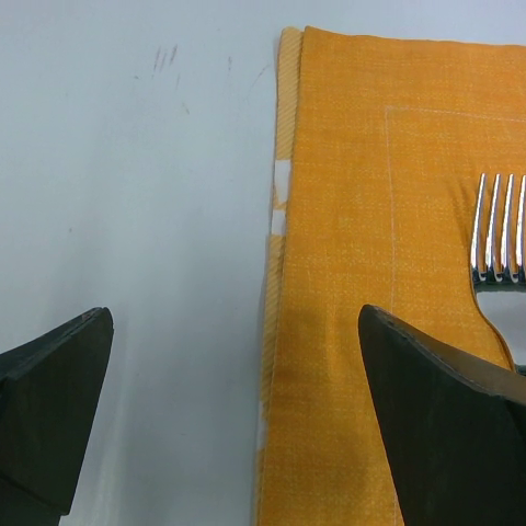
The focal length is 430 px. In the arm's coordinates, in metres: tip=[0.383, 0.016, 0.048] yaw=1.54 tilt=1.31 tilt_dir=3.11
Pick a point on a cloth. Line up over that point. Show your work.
Cloth: at (403, 121)
Spot straight below the gripper: (233, 340)
Gap right in the image ≈ 0.087 m
Gap up in the image ≈ 0.112 m
Image right, in the arm's axes = (cos(yaw), sin(yaw)) = (cos(1.54), sin(1.54)) = (0.031, 1.000)
Image up, in the arm's axes = (-sin(yaw), cos(yaw)) = (-1.000, 0.031)
Move = gap right × image right + gap up × image up = 0.087 × (0.031, 1.000) + 0.112 × (-1.000, 0.031) = (-0.109, 0.090) m
Goal = tip + move = (0.383, 0.016) + (-0.109, 0.090) = (0.274, 0.106) m
Length of the move = √((-0.109)² + 0.090²) = 0.141 m
Lined up already (within 0.02 m)? 0.141 ≥ 0.02, so no
